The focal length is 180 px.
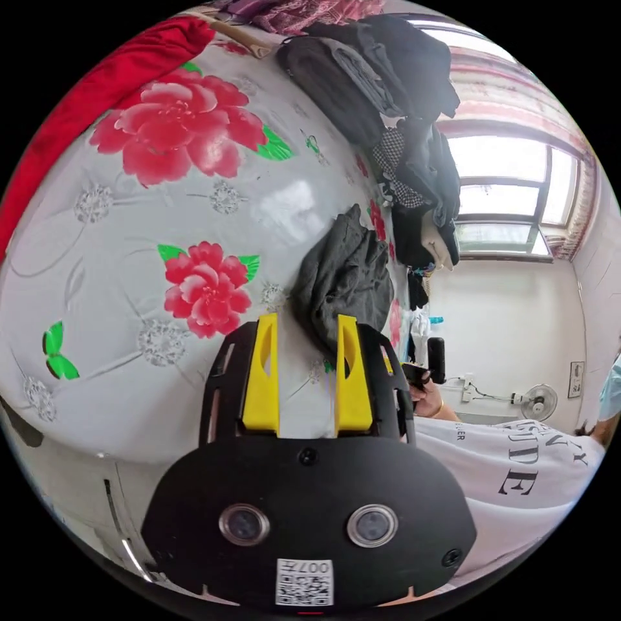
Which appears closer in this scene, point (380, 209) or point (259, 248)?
point (259, 248)

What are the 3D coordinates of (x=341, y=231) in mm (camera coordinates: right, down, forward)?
(47, -137, 277)

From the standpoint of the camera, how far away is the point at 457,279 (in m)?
1.97

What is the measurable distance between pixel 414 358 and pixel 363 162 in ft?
3.51

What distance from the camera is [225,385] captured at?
71 mm

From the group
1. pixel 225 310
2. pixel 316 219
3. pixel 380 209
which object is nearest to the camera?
pixel 225 310

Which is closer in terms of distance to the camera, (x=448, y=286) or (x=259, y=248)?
(x=259, y=248)

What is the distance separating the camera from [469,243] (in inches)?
66.31

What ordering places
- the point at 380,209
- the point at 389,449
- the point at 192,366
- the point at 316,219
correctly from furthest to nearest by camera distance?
the point at 380,209
the point at 316,219
the point at 192,366
the point at 389,449

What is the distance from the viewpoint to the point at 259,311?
178 mm

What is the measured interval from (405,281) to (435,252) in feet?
0.69

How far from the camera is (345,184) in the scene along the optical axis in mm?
329

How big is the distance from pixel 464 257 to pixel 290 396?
2465mm

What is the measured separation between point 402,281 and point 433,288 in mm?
1880

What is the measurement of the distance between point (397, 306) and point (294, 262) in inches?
22.87

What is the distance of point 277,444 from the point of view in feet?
0.16

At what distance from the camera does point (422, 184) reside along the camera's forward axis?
404 mm

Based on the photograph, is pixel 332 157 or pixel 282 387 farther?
pixel 332 157

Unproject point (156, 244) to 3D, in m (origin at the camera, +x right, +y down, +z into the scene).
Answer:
(-0.115, -0.052, 0.098)

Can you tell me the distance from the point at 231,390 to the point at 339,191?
1.235 ft

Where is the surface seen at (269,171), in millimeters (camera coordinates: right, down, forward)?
(-52, -171, 175)

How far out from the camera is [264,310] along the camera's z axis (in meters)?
0.18

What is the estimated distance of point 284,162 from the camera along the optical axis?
0.19m
